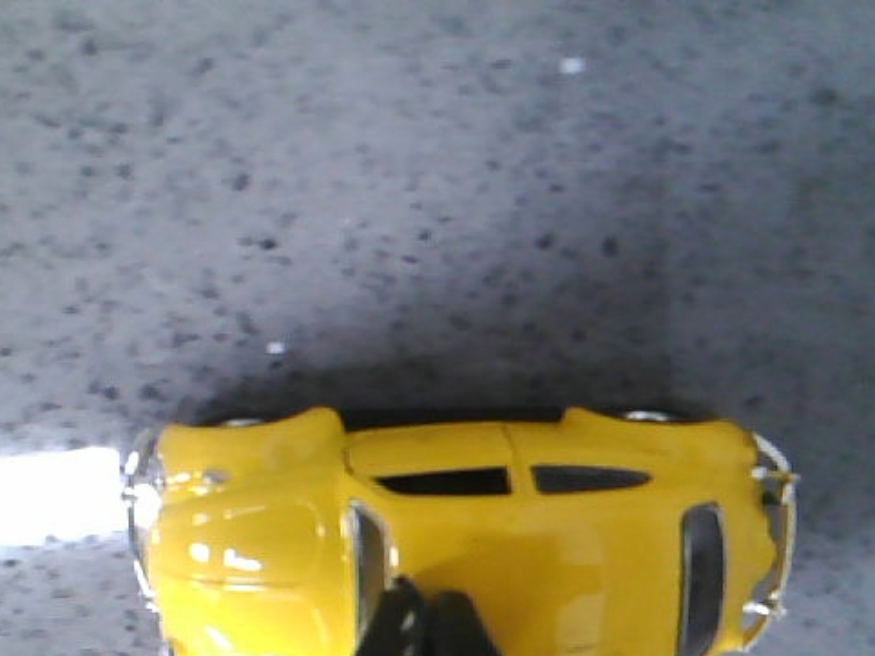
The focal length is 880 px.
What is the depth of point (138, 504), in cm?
13.6
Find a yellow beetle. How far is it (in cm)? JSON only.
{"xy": [618, 544], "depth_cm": 12.7}
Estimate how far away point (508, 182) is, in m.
0.15
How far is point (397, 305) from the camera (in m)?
0.16
